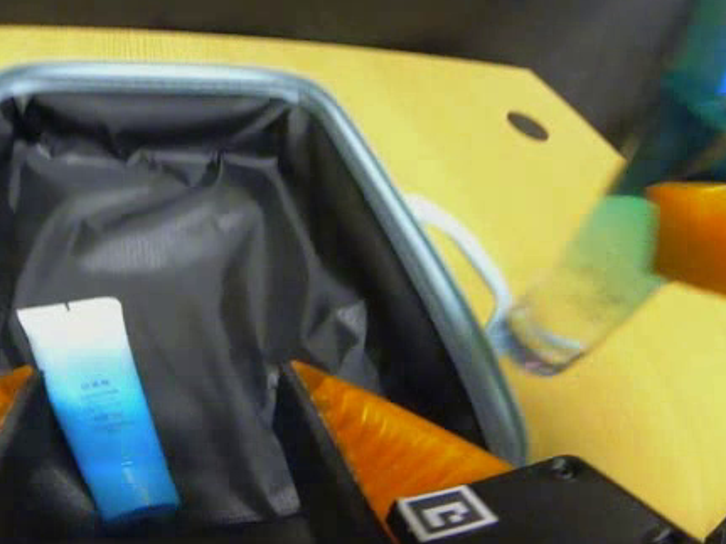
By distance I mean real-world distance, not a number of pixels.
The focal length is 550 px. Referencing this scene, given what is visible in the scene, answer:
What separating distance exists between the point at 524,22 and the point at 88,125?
0.530 meters

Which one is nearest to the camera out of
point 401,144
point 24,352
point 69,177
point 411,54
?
point 24,352

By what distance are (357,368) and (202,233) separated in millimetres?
115

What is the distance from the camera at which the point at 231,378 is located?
0.238 m

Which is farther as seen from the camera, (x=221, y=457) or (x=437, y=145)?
(x=437, y=145)

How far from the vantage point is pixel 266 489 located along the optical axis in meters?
0.216

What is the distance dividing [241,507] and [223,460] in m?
0.026

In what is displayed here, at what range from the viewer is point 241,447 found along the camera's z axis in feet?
0.729

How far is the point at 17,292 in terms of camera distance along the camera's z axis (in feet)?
0.696

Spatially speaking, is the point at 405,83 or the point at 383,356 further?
the point at 405,83

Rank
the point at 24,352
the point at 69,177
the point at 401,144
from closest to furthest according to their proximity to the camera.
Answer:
1. the point at 24,352
2. the point at 69,177
3. the point at 401,144

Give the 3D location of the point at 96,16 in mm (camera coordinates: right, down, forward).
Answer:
(-210, -237, 348)

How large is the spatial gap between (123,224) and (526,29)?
1.803 feet

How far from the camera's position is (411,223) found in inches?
10.28

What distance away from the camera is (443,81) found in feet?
1.781

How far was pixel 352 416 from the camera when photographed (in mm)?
134

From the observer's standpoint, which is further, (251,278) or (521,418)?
(251,278)

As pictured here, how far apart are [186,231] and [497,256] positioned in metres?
0.236

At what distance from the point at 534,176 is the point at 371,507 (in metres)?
0.462

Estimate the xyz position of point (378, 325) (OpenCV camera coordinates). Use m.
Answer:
(0.008, 0.030, 0.261)

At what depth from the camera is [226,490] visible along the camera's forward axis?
0.209 meters

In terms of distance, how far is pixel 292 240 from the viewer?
0.964 feet

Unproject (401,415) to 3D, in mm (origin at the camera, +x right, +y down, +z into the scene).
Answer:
(12, 42, 135)
